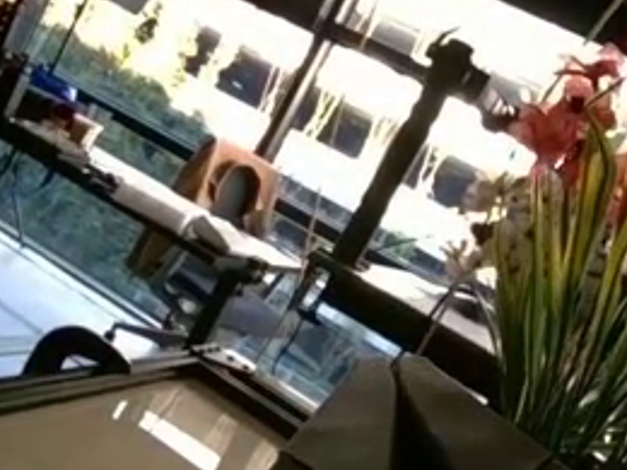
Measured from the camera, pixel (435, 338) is 111.6 cm away.
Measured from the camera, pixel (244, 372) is 88.3 cm away.
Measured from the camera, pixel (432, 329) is 110.8 cm away.
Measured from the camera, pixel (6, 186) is 375.7 cm away.
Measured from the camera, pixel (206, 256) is 208.8 cm away.
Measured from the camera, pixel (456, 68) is 121.1 cm away.
